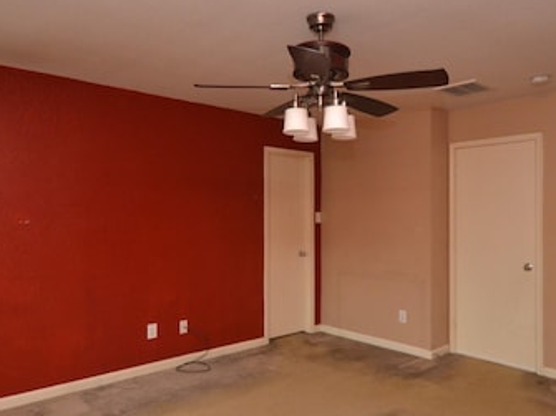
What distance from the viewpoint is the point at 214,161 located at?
4.81 m

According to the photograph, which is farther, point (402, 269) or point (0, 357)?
point (402, 269)

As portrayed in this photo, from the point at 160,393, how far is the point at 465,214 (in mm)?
3201

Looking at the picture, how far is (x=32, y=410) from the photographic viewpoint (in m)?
3.61

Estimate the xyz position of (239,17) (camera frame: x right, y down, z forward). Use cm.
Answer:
(-20, -102, 260)

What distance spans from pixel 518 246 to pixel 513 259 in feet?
0.44

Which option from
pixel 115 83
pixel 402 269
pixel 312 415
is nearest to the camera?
pixel 312 415

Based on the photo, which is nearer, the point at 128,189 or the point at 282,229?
the point at 128,189

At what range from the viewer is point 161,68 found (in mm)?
3603

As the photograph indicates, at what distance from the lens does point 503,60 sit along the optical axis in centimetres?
320

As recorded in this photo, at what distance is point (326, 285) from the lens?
5.71 meters

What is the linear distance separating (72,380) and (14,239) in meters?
1.19

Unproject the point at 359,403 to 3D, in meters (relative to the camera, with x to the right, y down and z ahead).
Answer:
(0.61, 1.45, 3.62)

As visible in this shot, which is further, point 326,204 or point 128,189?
point 326,204

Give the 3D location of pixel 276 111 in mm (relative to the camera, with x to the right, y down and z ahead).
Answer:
(-3, -578, 2908)

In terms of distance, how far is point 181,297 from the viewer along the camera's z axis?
458 centimetres

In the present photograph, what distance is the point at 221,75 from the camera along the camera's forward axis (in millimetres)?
3720

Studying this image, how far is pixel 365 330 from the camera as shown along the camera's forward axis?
5261 millimetres

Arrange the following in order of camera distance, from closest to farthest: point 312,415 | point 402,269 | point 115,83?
point 312,415 < point 115,83 < point 402,269

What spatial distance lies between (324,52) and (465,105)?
9.57 feet

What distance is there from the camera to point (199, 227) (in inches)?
185

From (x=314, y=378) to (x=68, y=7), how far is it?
3.26m

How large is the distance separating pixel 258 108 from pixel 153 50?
175 centimetres
